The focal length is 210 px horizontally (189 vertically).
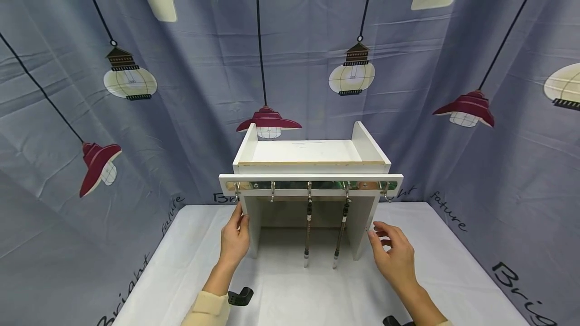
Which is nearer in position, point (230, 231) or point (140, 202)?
point (230, 231)

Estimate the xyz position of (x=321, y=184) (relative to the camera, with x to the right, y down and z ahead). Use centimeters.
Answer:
(8.0, 5.0, 45.5)

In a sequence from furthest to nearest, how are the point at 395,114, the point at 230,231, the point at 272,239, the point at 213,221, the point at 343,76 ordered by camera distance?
the point at 213,221 > the point at 272,239 > the point at 395,114 > the point at 343,76 > the point at 230,231

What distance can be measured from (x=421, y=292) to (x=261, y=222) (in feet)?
1.708

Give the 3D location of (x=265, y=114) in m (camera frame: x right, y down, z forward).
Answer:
(-0.052, -0.161, 0.642)

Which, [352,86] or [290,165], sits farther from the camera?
[352,86]

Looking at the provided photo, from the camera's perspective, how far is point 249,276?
626 mm

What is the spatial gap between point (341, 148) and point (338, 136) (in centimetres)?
5.4

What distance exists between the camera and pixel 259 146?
2.202ft

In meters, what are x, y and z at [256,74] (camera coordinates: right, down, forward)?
(-0.072, -0.261, 0.568)

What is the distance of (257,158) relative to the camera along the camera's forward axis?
2.015 ft

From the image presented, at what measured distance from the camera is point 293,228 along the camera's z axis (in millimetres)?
779

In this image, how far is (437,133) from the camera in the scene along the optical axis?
0.715m

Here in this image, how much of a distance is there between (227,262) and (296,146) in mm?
394

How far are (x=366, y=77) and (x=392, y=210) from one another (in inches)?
22.22

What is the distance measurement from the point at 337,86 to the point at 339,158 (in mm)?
218

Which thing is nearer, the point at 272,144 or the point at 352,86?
the point at 352,86

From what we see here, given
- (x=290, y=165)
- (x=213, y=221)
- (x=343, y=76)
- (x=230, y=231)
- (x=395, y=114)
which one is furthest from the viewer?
(x=213, y=221)

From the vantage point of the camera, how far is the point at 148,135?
25.99 inches

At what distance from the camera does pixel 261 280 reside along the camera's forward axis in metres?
0.612

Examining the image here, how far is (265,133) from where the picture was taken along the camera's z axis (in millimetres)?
688

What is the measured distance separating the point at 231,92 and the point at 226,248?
0.447 metres

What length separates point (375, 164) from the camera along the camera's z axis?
1.423ft
